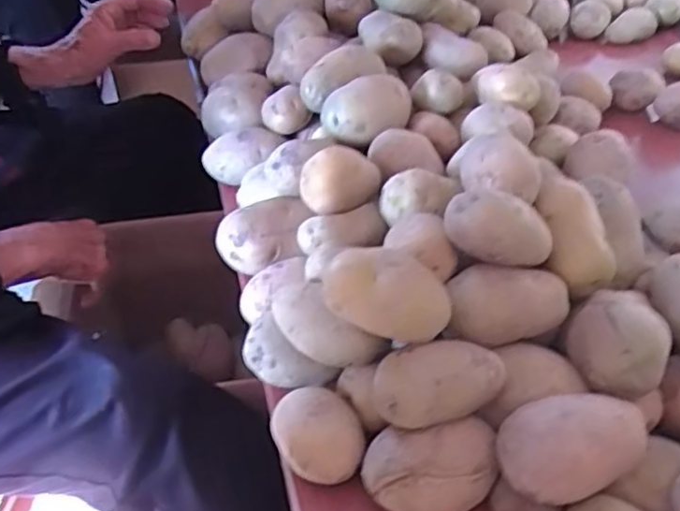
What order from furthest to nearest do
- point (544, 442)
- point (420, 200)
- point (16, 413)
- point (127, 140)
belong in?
point (127, 140)
point (16, 413)
point (420, 200)
point (544, 442)

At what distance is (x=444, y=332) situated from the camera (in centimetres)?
40.1

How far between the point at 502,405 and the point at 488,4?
2.018 feet

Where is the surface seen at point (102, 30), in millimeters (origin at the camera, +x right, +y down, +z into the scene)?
(-262, -248, 711)

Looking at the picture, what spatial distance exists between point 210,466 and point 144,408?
2.89 inches

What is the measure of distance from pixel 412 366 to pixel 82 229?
1.446 ft

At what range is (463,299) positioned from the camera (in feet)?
1.330

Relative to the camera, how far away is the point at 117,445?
21.19 inches

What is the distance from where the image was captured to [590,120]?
64.5 cm

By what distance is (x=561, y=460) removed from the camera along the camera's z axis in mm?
340

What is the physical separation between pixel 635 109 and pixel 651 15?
199 millimetres

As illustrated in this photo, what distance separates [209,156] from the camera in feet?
2.004

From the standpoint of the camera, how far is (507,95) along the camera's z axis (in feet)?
1.903

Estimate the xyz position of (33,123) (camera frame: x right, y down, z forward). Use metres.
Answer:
(-0.359, -0.155, 0.762)

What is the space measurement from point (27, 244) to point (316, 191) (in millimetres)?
304

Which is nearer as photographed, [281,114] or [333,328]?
[333,328]

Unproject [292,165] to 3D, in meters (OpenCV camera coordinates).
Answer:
(-0.038, -0.072, 0.513)

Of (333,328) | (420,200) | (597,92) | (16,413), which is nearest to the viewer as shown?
(333,328)

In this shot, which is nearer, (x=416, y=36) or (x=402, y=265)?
(x=402, y=265)

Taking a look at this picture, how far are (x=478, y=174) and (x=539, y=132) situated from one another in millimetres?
213

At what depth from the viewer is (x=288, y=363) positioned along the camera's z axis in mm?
439

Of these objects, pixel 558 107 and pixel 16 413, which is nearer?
pixel 16 413

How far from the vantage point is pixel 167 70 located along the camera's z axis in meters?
1.172
